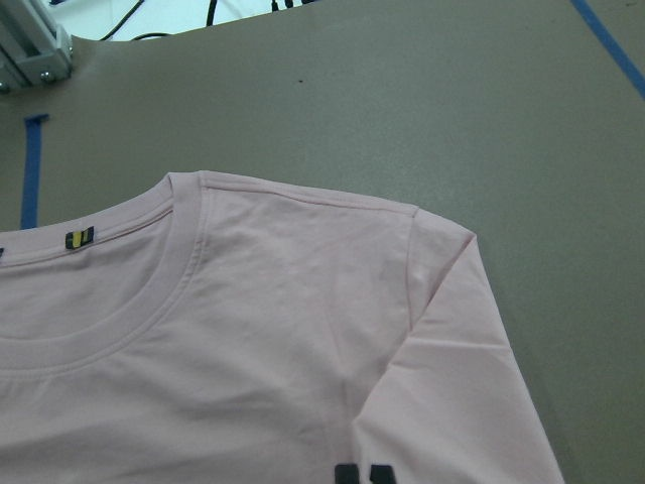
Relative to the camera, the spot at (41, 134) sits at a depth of 12.6 inches.
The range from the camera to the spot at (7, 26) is 11.6 inches.
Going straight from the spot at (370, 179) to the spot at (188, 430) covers 6.7 inches.
